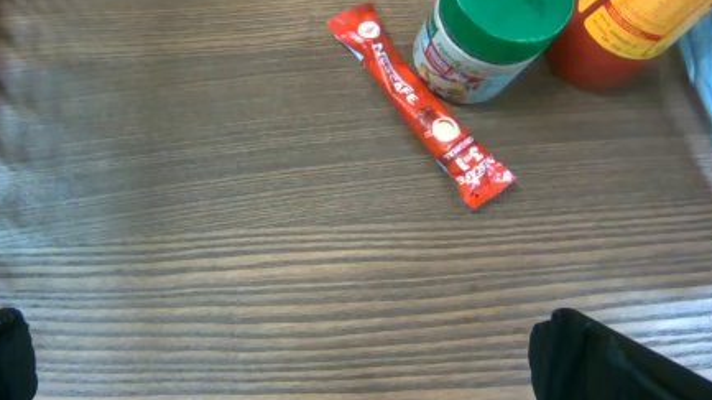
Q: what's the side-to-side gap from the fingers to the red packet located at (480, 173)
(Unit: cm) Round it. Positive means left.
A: -12
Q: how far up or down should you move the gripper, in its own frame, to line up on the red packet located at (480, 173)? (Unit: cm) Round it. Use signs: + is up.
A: -8
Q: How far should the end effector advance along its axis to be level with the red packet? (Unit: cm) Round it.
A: 21
